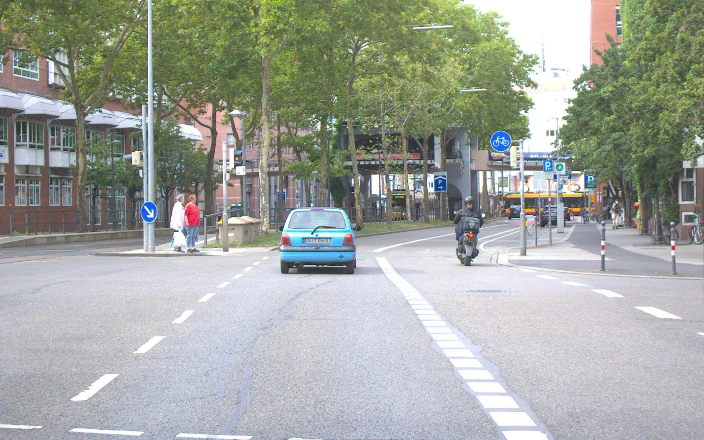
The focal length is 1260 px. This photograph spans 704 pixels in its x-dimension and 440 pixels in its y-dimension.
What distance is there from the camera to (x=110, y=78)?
6798 centimetres

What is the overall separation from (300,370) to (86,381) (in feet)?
6.08

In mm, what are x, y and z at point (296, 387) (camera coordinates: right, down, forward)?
(-419, 1354, 9979)

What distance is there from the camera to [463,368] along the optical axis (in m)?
11.1

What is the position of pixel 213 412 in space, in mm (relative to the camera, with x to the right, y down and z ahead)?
(-960, 1382, 8887)

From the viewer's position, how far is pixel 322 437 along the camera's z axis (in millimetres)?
7938

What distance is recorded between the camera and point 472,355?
11898 millimetres

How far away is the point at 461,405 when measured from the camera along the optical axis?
9.16 metres

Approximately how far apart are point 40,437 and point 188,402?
1551 millimetres

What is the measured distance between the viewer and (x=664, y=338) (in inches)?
535

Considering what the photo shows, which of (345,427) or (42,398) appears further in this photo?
(42,398)

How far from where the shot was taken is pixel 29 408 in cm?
899

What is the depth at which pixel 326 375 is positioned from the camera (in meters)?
10.6

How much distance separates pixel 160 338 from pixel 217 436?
17.8ft

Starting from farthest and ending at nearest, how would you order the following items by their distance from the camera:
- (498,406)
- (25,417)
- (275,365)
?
(275,365) → (498,406) → (25,417)

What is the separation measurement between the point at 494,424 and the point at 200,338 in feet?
18.5

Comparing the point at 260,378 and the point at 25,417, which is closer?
the point at 25,417

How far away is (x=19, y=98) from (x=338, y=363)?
71.4 metres

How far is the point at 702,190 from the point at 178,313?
3949cm

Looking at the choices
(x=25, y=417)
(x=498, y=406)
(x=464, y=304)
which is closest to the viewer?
(x=25, y=417)

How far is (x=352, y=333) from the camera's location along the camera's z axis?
45.7ft

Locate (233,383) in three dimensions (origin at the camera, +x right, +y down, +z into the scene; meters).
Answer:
(-0.95, 1.36, 10.23)

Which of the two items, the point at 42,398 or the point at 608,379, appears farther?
the point at 608,379
